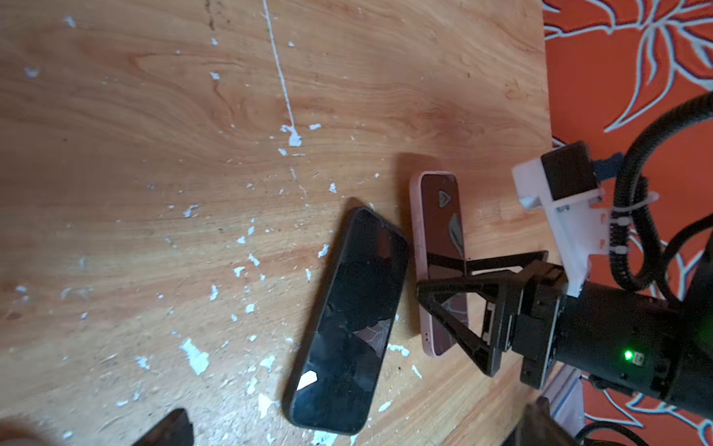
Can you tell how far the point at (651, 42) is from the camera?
21.8 in
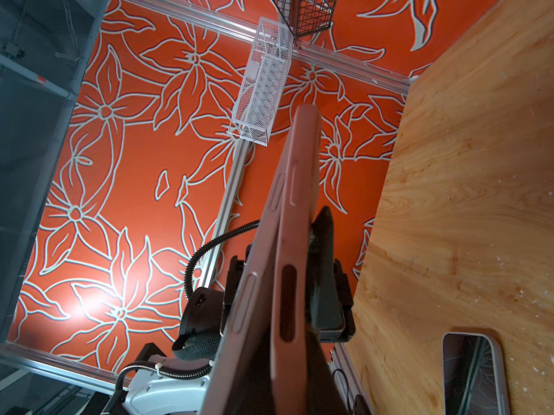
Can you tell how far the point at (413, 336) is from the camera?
14.5 in
